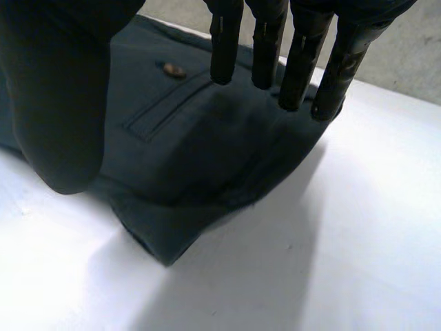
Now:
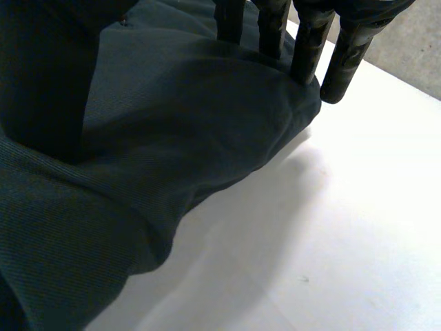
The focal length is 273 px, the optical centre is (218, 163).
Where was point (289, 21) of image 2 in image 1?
[170, 24]
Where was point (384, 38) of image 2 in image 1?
[245, 24]
